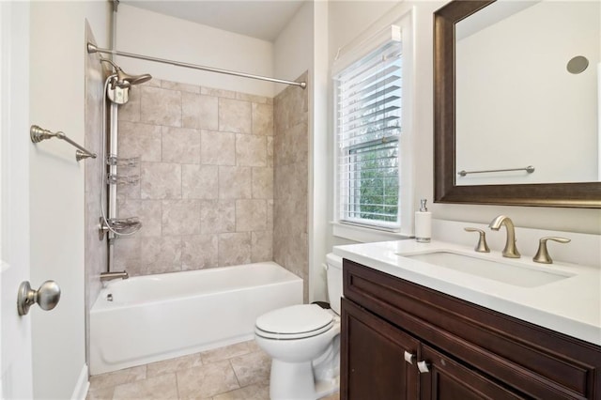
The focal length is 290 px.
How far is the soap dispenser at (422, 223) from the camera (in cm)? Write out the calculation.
Edges: (423, 198), (423, 242)
Physical span ≈ 20.1 cm
Span in the image = 242 - 198 = 44 px
Depth = focal length · physical span / span in the image = 290 · 20.1 / 44 = 132.5 cm
